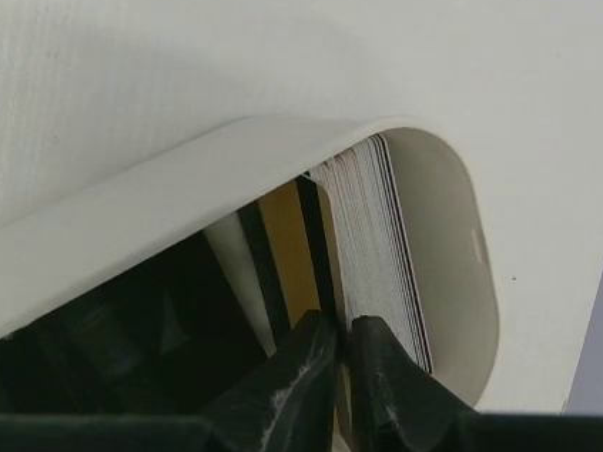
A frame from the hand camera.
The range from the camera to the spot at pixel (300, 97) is 207 mm.
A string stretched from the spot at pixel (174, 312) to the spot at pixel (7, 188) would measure 58 mm.
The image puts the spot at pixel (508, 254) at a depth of 294 mm.
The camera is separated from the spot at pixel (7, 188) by 164 mm.
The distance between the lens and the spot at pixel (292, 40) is 202 mm.
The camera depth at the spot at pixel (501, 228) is 287 mm.
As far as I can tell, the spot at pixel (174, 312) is 179 mm from the camera.
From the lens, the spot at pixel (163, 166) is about 168 mm away.
